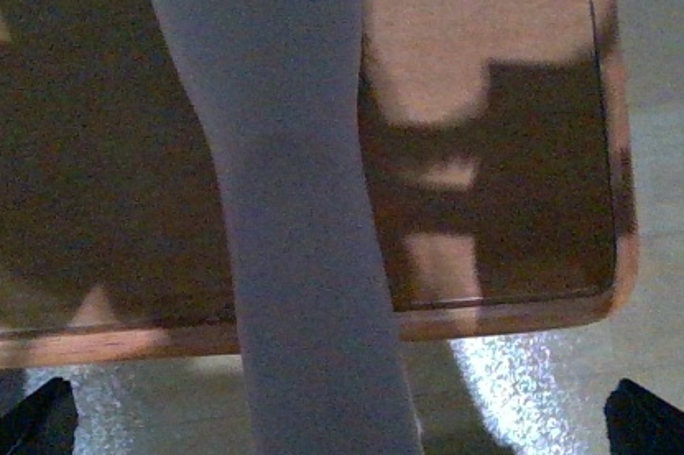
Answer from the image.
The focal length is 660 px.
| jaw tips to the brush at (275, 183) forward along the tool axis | 29 mm |
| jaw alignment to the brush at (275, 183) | 9 mm left, 24 mm up |
